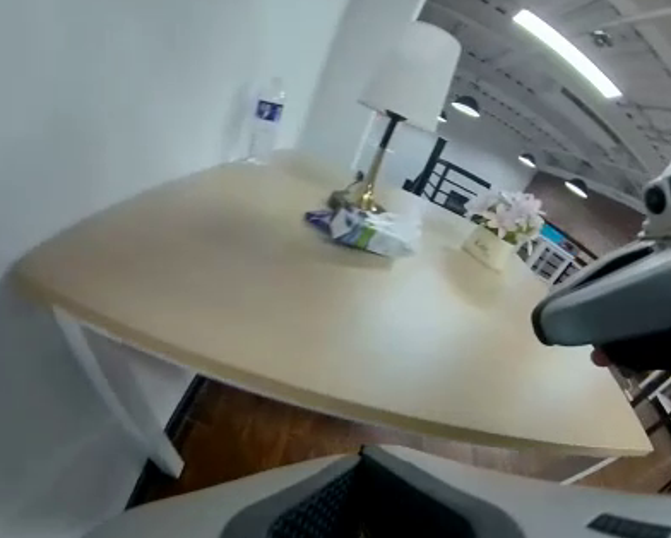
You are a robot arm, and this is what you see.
Between the spot at (x=315, y=144) and the spot at (x=459, y=310), the greater distance from the camera belongs to the spot at (x=315, y=144).
The camera sees the spot at (x=461, y=417) at a depth of 0.19m.
The estimated distance from the spot at (x=459, y=310) to the spot at (x=461, y=417) is 0.19m.
A string stretched from the spot at (x=552, y=434) to the spot at (x=315, y=144) would measure 1.39m.
Along the camera's viewing axis, the spot at (x=427, y=117) is 0.43m out.
Going straight from the spot at (x=124, y=417) to the spot at (x=570, y=352) covers 0.86m.
